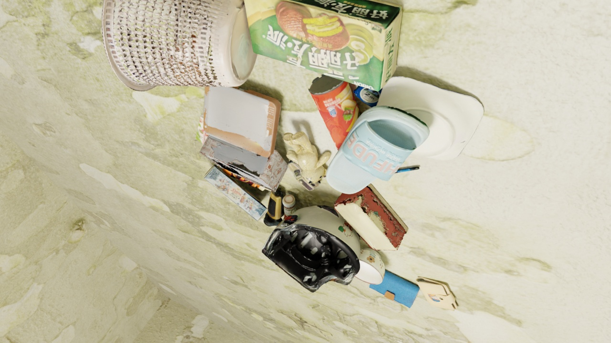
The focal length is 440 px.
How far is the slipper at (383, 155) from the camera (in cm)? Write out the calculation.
Edges: (407, 112), (336, 190)
Physical size across the line of sight ≈ 17.9 cm
Apparent size = sqrt((407 - 336)^2 + (190 - 112)^2) = 105 px
Depth = focal length * physical size / apparent size = 440 * 17.9 / 105 = 75.0 cm
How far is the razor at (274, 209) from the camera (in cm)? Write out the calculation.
Edges: (280, 189), (270, 226)
Physical size across the line of sight ≈ 10.6 cm
Apparent size = sqrt((280 - 270)^2 + (226 - 189)^2) = 38 px
Depth = focal length * physical size / apparent size = 440 * 10.6 / 38 = 122.7 cm
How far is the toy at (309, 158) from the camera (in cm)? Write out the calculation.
Edges: (282, 138), (326, 170)
Physical size across the line of sight ≈ 11.8 cm
Apparent size = sqrt((326 - 282)^2 + (170 - 138)^2) = 54 px
Depth = focal length * physical size / apparent size = 440 * 11.8 / 54 = 96.1 cm
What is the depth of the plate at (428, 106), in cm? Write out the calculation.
Edges: (377, 103), (474, 133)
Physical size across the line of sight ≈ 16.7 cm
Apparent size = sqrt((474 - 377)^2 + (133 - 103)^2) = 102 px
Depth = focal length * physical size / apparent size = 440 * 16.7 / 102 = 72.0 cm
